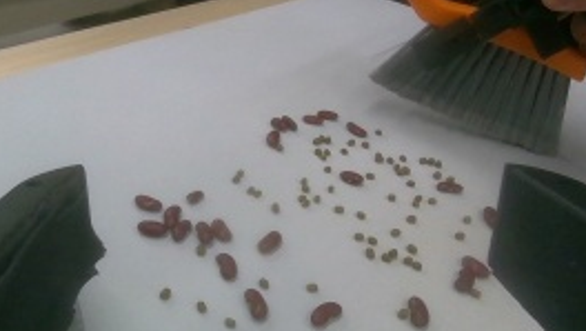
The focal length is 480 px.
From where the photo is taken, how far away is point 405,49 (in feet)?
1.210

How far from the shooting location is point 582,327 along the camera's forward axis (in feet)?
0.257

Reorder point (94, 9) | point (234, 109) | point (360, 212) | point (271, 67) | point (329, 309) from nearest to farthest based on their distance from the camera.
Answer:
point (329, 309), point (360, 212), point (234, 109), point (271, 67), point (94, 9)

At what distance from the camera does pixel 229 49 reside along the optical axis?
0.457m

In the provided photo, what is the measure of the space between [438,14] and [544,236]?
0.930 feet

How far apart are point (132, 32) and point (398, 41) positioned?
29.0 centimetres

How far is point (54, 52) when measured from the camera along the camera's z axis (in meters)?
0.454

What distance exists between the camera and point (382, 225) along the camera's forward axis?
0.935 ft

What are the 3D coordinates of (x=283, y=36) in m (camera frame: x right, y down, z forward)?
(-0.012, -0.134, 0.499)

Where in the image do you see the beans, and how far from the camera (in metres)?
(338, 209), 0.287 metres

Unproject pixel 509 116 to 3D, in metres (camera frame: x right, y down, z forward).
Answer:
(0.165, -0.038, 0.388)

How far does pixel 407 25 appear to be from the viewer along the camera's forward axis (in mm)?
571

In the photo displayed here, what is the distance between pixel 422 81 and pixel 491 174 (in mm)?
88

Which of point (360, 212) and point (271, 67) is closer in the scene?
point (360, 212)

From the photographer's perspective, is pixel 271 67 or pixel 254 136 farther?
pixel 271 67

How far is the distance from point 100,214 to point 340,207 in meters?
0.137

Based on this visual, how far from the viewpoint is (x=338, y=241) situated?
0.885ft

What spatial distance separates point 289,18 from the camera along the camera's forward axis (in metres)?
0.546
